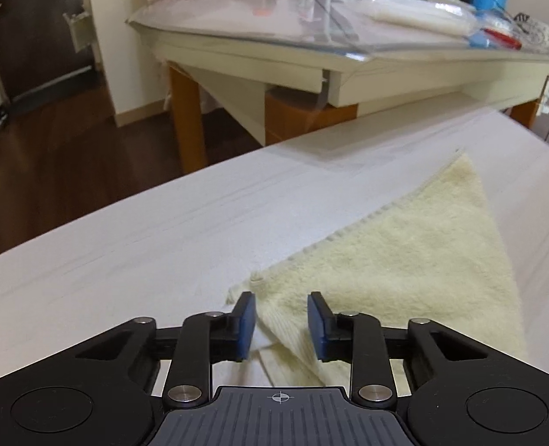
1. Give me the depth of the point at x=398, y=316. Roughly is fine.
0.18 metres
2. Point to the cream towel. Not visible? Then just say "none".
x=400, y=251
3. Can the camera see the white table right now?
Yes
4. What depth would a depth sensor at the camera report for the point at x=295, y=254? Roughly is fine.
0.23 metres
